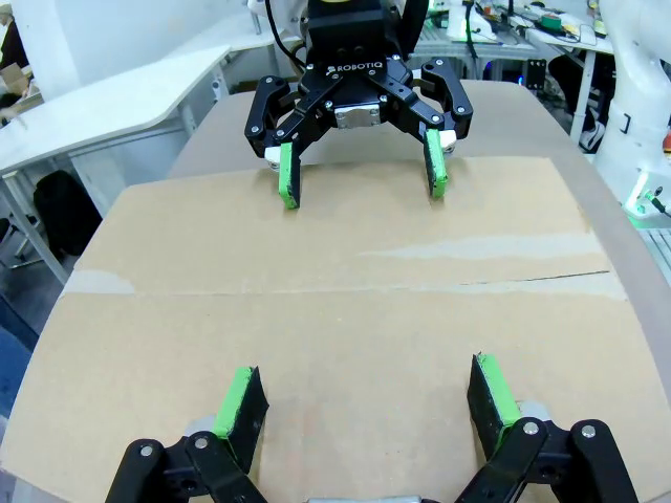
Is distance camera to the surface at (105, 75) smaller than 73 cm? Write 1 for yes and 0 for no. 0
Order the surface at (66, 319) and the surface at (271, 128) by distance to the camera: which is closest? surface at (66, 319)
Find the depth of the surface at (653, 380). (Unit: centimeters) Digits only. 12.6
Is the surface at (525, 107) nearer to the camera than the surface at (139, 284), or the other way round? surface at (139, 284)
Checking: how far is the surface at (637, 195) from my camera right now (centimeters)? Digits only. 50.7
